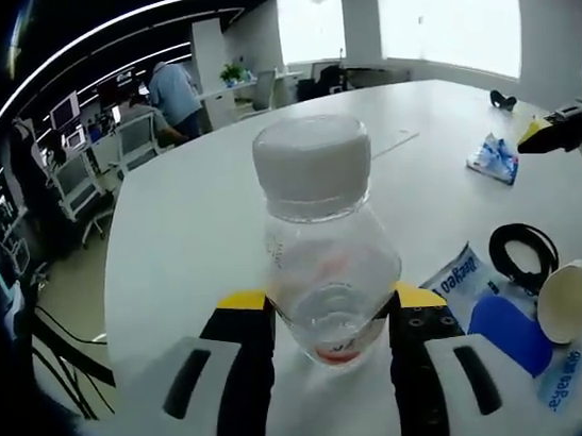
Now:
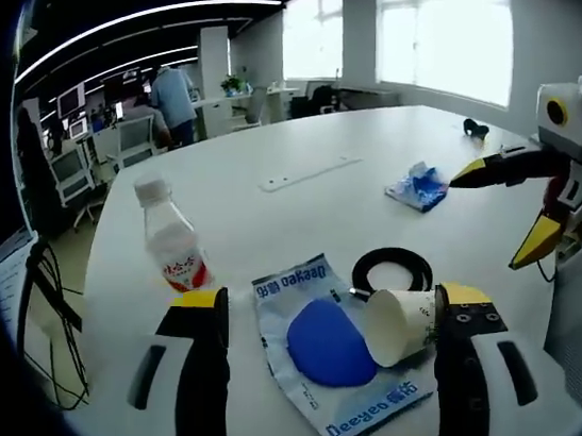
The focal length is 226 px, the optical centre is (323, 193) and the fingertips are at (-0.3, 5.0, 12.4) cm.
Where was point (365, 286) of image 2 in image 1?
[511, 270]
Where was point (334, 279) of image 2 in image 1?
[485, 269]
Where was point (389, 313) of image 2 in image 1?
[576, 289]
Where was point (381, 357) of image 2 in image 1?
[560, 336]
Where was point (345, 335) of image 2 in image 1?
[521, 327]
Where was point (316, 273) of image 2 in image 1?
[468, 267]
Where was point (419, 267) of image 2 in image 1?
[541, 240]
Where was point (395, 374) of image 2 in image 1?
[563, 348]
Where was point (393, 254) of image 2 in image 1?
[511, 232]
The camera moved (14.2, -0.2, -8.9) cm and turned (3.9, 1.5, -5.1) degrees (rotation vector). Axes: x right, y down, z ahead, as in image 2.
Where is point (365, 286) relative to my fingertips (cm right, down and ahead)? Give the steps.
In image 1: (511, 270)
Lens distortion: too large to triangulate
Estimated depth ≈ 26.0 cm
Right of the camera ≈ 5.1 cm
Down from the camera ≈ 11.5 cm
From the fingertips = (right, down, depth) − fingertips = (5.1, 11.5, 26.0) − (-0.3, 5.0, 12.4) = (5.4, 6.5, 13.6) cm
Is that point where the fingertips would close? no
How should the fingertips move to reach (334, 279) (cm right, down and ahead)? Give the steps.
In image 1: (485, 269)
Lens distortion: too large to triangulate
Estimated depth ≈ 26.9 cm
Right of the camera ≈ 1.3 cm
Down from the camera ≈ 10.7 cm
From the fingertips = (right, down, depth) − fingertips = (1.3, 10.7, 26.9) − (-0.3, 5.0, 12.4) = (1.6, 5.7, 14.5) cm
Is that point where the fingertips would close? no
